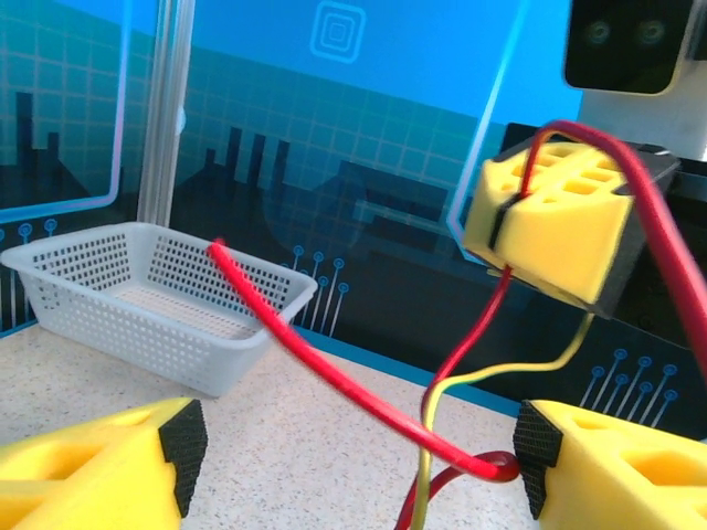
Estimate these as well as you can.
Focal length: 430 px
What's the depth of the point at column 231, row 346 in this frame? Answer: Roughly 45.5cm
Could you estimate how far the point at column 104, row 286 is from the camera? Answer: Roughly 66.7cm
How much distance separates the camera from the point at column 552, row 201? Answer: Roughly 12.9cm
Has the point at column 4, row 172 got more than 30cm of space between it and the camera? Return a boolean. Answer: True
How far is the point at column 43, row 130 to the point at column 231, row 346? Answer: Roughly 37.1cm
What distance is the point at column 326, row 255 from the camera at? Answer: Roughly 72.4cm
